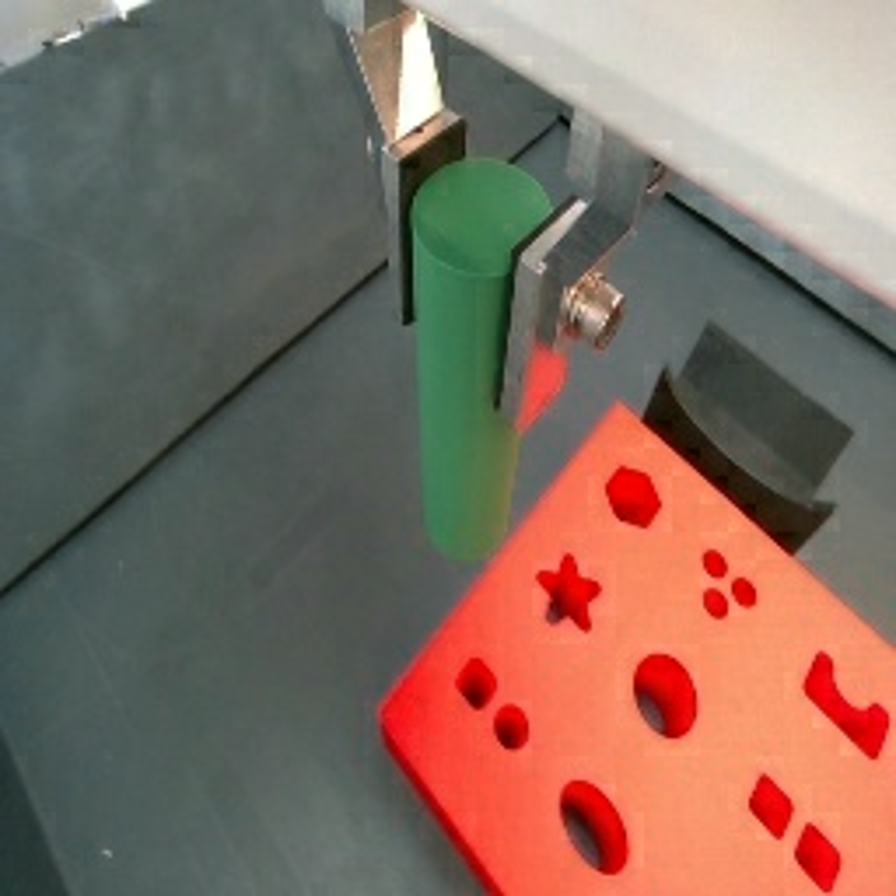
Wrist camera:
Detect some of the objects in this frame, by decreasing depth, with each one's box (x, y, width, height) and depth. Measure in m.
- black curved block: [644, 326, 206, 227]; 0.425 m
- red shape sorter board: [382, 406, 514, 490]; 0.331 m

